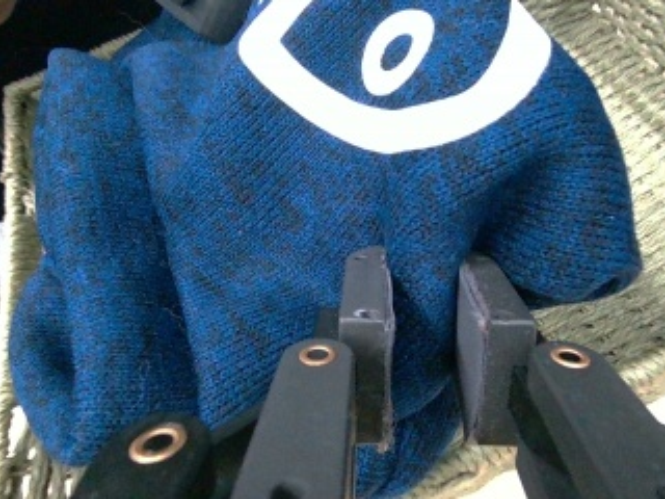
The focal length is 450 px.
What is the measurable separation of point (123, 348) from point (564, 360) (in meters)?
0.11

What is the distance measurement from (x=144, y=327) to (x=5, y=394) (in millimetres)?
90

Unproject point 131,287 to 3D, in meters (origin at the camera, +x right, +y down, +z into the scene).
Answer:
(-0.058, 0.011, 0.136)

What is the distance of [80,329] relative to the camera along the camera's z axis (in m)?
0.12

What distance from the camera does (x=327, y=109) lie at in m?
0.12

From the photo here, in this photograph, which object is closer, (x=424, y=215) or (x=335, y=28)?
(x=424, y=215)

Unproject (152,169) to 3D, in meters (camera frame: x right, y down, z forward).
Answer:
(-0.059, -0.026, 0.154)

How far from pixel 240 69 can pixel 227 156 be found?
0.085 feet

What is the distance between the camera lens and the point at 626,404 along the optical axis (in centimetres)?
5.5

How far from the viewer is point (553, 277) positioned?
0.09 metres

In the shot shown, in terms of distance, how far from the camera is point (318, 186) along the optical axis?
12.1cm

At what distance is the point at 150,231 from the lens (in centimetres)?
15.3

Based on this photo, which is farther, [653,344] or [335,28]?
[653,344]

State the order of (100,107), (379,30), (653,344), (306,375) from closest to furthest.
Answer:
1. (306,375)
2. (379,30)
3. (100,107)
4. (653,344)

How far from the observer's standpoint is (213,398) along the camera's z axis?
0.12m

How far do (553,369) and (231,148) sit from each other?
10.6cm

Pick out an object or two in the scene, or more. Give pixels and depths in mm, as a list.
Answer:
- sweater (273, 227): 129 mm

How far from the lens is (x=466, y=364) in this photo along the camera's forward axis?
0.09 metres
